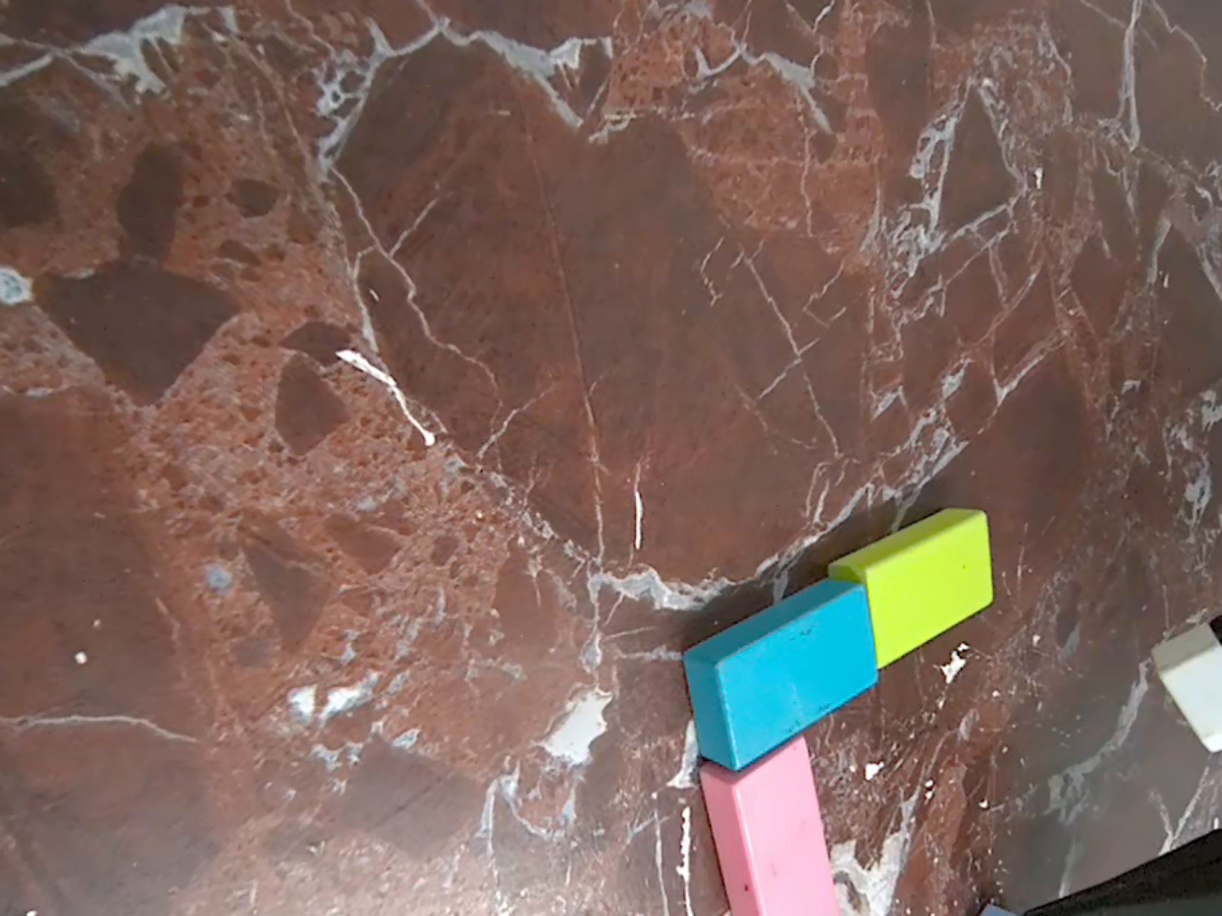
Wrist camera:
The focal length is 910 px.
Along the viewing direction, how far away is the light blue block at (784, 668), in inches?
roughly 9.8 in
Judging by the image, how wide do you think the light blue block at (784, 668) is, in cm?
roughly 3.4 cm
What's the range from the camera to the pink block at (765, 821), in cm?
roughly 24.8 cm
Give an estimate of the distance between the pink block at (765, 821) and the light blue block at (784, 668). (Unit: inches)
roughly 1.5 in
